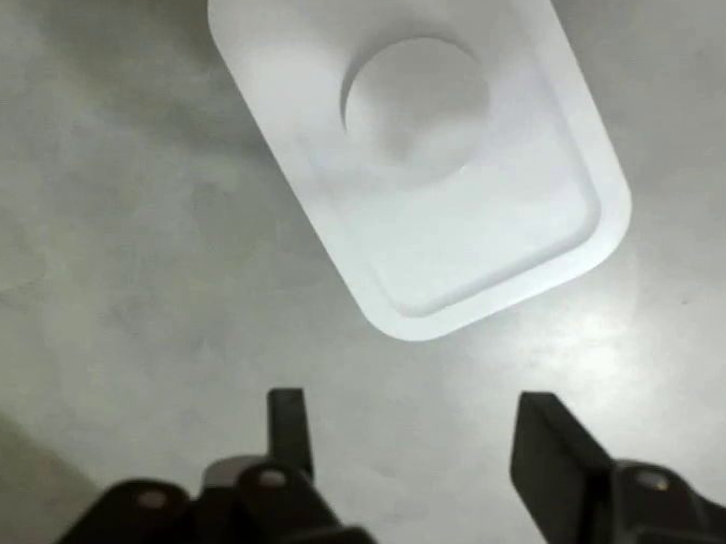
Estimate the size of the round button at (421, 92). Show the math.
Real size ≈ 5.3 cm
Edge pixels: (398, 178), (436, 39)
Size in pixels = √((436 − 398)² + (178 − 39)²) = 144 px
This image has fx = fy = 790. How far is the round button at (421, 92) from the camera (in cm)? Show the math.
Distance from the camera = focal length × real size ÷ size in pixels = 790 × 5.3 ÷ 144 = 29.1 cm
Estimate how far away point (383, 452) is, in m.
0.369
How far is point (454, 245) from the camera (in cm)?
31.5
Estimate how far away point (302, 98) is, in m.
0.304
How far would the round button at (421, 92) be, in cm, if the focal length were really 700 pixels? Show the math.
Distance from the camera = focal length × real size ÷ size in pixels = 700 × 5.3 ÷ 144 = 25.8 cm
